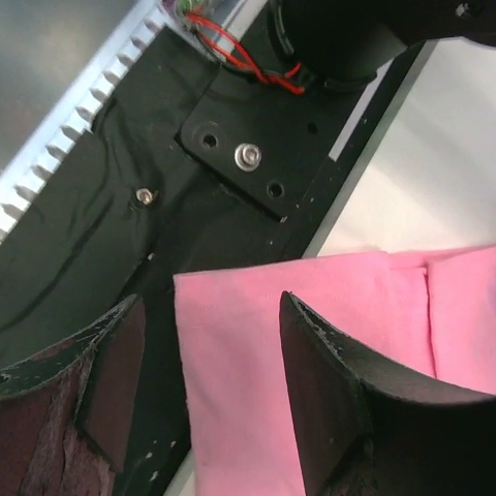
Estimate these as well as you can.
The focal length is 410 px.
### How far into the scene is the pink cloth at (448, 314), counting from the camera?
9 inches

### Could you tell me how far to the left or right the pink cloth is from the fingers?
right by 5 inches

